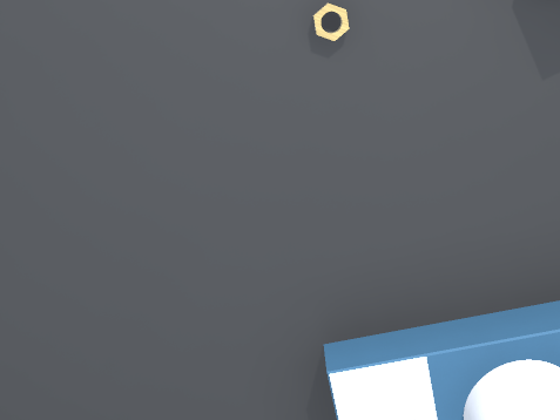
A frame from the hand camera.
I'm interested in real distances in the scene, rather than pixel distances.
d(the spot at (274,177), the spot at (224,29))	6.4 cm.
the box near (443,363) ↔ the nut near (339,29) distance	14.1 cm.
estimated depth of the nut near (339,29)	28.0 cm.
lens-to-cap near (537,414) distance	27.8 cm.
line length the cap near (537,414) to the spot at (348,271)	9.3 cm.
